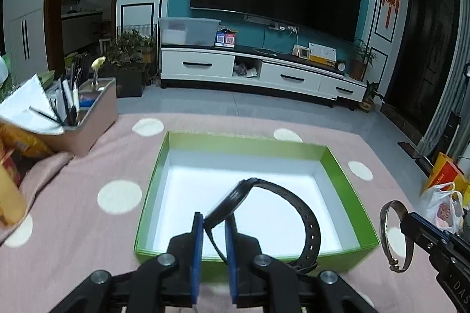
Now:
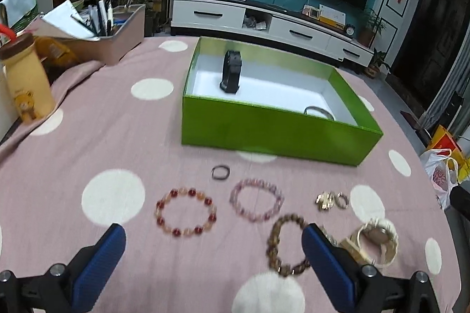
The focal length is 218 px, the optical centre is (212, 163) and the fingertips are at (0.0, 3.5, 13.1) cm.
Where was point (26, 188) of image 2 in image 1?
[8, 301]
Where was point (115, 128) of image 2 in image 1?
[81, 251]
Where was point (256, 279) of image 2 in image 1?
out of view
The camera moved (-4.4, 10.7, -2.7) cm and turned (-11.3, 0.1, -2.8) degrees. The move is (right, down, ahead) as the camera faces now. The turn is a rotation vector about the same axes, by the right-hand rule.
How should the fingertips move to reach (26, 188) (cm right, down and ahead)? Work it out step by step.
Same point in image 1: (8, 301)
Lens distortion: too large to triangulate
Estimated depth ~ 19.2 cm
Right of the camera ~ -22.8 cm
Down from the camera ~ 3.2 cm
From the fingertips = (right, down, depth) - fingertips = (-22.8, 3.2, 19.2) - (0.0, 3.5, 13.1) = (-22.8, -0.3, 6.1) cm
Between the fingers? no
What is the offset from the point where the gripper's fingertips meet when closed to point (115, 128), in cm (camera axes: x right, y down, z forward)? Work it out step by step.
Same point in image 1: (81, 251)
Lens distortion: too large to triangulate
Estimated depth ~ 27.3 cm
Right of the camera ~ -13.3 cm
Down from the camera ~ -4.6 cm
From the fingertips = (right, down, depth) - fingertips = (-13.3, -4.6, 27.3) - (0.0, 3.5, 13.1) = (-13.3, -8.1, 14.2) cm
Between the fingers? no
